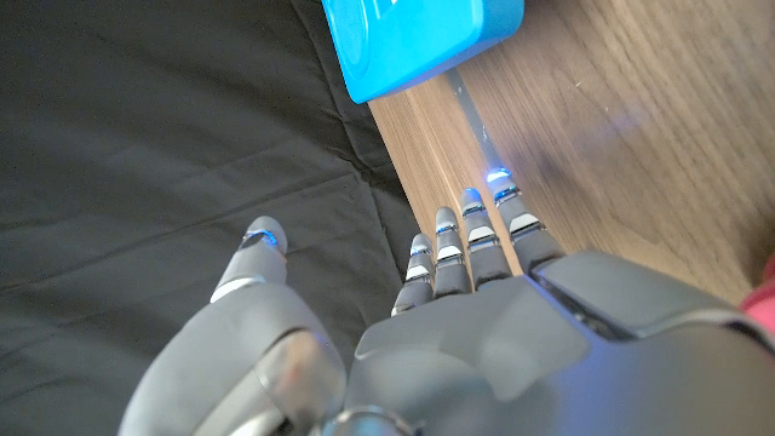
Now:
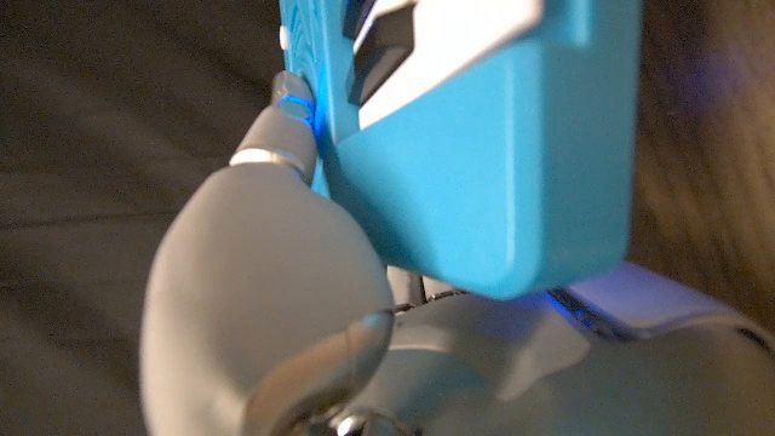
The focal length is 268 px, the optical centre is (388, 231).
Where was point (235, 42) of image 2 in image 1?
[220, 57]
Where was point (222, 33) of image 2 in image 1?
[206, 52]
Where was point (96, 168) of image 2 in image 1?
[132, 200]
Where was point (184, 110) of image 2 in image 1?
[192, 130]
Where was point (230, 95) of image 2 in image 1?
[228, 105]
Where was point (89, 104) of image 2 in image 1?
[110, 147]
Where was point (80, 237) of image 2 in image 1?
[136, 262]
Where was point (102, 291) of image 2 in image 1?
[166, 301]
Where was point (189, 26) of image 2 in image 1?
[176, 53]
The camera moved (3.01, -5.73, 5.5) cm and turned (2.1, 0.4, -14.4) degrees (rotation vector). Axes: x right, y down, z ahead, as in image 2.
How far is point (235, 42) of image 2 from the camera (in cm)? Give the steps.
Match in image 1: (220, 57)
Lens distortion: small, but non-square pixels can throw off triangulation
Depth by eye: about 51.3 cm
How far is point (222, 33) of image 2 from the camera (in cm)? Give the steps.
Match in image 1: (206, 52)
Lens distortion: small, but non-square pixels can throw off triangulation
Depth by eye: about 51.2 cm
